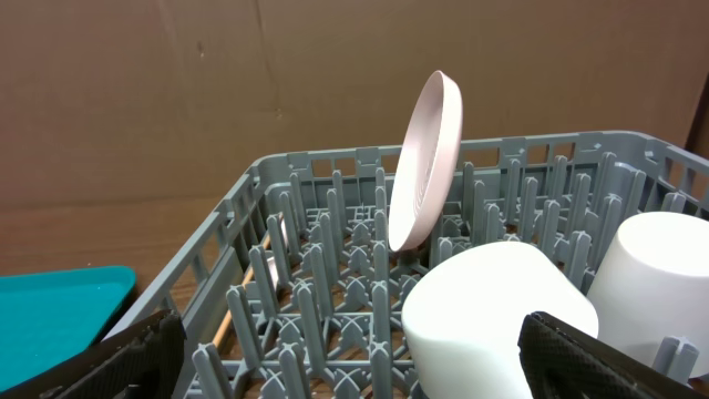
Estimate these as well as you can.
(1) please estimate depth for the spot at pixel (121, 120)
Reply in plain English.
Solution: Relative to the camera, the spot at pixel (121, 120) sits at a depth of 60.6 centimeters.
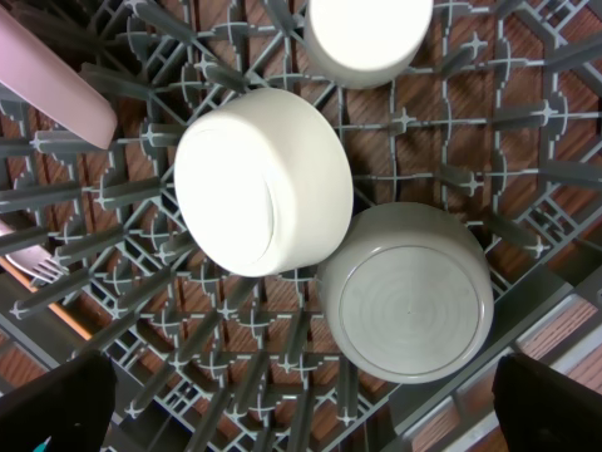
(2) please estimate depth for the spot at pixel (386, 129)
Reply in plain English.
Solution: Relative to the camera, the spot at pixel (386, 129) sits at a depth of 30.6 centimeters.
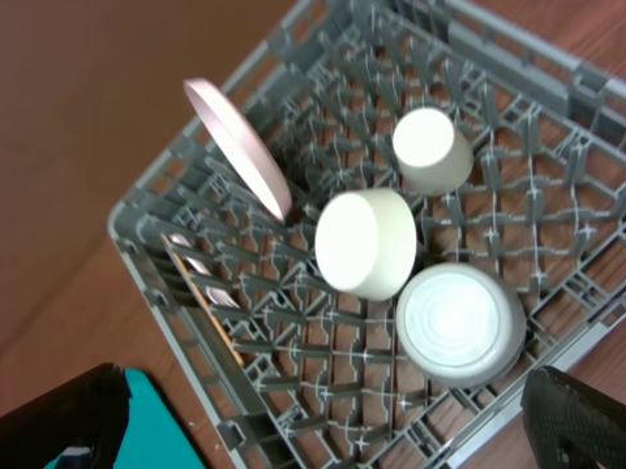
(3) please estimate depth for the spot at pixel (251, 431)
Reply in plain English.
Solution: Relative to the camera, the spot at pixel (251, 431) sits at a depth of 45.4 centimeters.
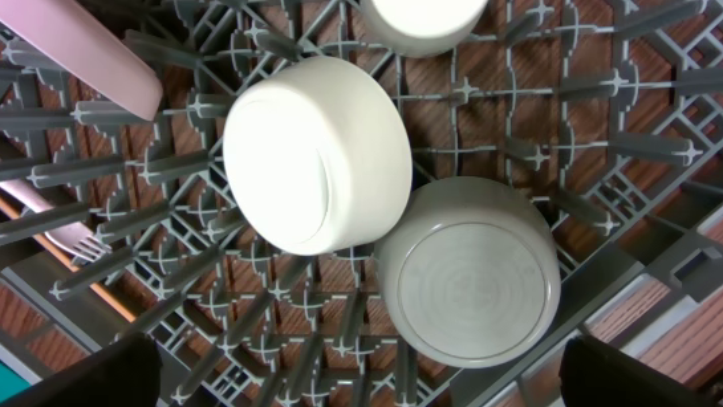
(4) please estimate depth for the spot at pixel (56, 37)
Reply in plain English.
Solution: Relative to the camera, the spot at pixel (56, 37) sits at a depth of 16.7 centimeters.
